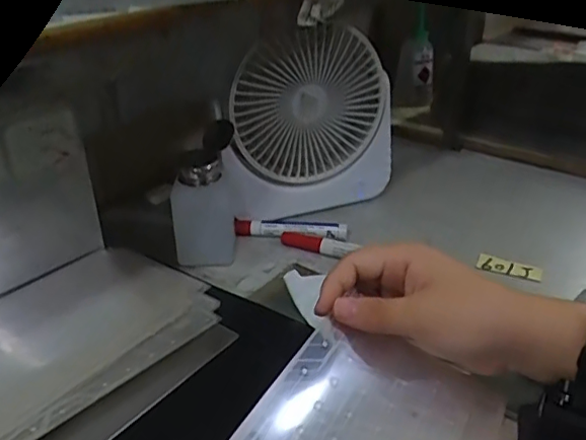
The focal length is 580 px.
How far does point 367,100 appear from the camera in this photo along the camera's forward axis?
613mm

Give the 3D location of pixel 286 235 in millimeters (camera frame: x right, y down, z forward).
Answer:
(-7, 16, 588)

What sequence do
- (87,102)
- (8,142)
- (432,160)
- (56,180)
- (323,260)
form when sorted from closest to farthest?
(8,142) < (56,180) < (323,260) < (87,102) < (432,160)

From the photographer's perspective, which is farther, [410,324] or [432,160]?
[432,160]

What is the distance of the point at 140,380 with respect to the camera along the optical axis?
16.04 inches

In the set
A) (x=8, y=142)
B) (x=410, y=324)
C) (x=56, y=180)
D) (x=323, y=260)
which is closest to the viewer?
(x=410, y=324)

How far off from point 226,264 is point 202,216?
55 mm

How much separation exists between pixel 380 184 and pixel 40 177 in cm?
35.6

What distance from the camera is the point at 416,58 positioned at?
938mm

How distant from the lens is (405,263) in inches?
14.38

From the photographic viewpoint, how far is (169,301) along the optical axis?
459mm

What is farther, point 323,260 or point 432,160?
point 432,160

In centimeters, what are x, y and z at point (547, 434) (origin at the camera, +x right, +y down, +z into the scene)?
(14.6, 12.3, 33.3)

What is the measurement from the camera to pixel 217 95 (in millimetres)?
570

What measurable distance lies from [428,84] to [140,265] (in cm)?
58.5

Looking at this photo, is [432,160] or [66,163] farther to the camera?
[432,160]

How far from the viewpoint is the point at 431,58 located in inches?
35.54

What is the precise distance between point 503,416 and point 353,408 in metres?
0.11

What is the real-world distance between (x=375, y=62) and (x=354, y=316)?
0.997 ft

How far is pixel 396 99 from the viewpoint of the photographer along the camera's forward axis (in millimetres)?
1041

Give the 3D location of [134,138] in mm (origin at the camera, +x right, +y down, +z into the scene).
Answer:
(-188, -97, 689)

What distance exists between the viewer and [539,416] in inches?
13.14

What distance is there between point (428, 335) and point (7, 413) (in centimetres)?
34.6
